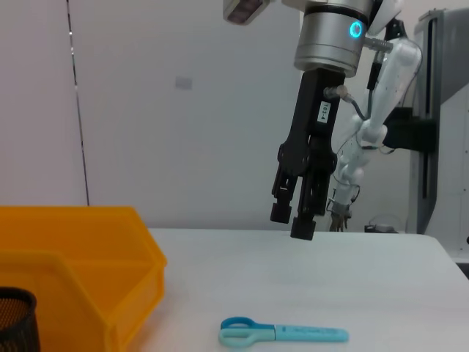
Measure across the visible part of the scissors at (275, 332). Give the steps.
Physical size ≈ 12.1 cm
Endpoints: (220, 332), (346, 332)
Apparent size = 346 − 220 = 126 px
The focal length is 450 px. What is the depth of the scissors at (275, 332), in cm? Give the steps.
Distance = focal length × physical size / apparent size = 450 × 12.1 / 126 = 43.2 cm
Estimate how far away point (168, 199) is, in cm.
81.8
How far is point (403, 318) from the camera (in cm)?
45.8
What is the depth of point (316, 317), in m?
0.468
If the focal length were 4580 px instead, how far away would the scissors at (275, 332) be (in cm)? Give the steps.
Distance = focal length × physical size / apparent size = 4580 × 12.1 / 126 = 439.8 cm
